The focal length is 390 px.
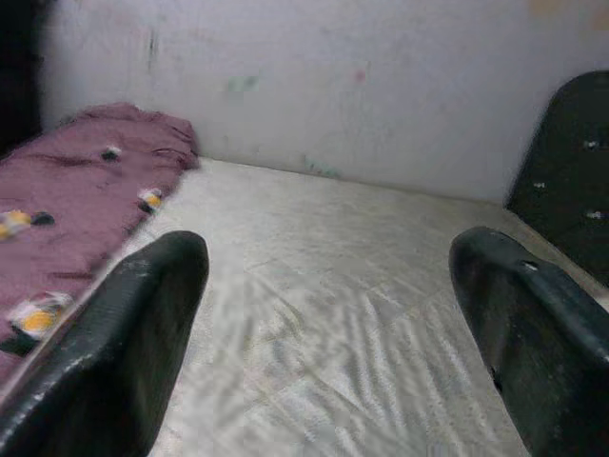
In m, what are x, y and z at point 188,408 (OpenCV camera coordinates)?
(-0.164, 0.250, 0.535)

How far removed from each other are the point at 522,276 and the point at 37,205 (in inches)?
42.16

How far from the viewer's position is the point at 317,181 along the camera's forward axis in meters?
1.454

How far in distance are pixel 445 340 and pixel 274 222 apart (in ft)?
1.788

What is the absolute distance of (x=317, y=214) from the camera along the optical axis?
3.868 ft

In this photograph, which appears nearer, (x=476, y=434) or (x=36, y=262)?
(x=476, y=434)

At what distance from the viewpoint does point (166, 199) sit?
3.576 ft

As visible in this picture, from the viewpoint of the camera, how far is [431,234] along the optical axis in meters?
1.197

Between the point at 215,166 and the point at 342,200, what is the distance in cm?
47.8

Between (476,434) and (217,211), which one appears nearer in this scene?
(476,434)

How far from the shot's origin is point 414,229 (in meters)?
1.211

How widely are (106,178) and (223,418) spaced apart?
2.661ft

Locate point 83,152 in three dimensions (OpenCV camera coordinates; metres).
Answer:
(-0.665, -0.227, 1.143)

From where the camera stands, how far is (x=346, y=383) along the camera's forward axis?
621 mm

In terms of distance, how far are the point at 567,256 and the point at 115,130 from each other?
1.507 m

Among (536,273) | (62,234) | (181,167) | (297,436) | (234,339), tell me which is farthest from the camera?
(181,167)

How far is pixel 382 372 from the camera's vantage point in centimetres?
65.5

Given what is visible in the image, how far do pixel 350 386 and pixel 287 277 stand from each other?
0.298m

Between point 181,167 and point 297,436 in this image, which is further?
point 181,167

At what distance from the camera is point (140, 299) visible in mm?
67

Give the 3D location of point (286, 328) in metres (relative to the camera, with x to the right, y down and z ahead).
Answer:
(-0.037, 0.184, 0.711)

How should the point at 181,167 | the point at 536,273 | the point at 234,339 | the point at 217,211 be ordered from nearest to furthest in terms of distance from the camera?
the point at 536,273
the point at 234,339
the point at 217,211
the point at 181,167

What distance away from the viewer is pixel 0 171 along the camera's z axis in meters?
1.007
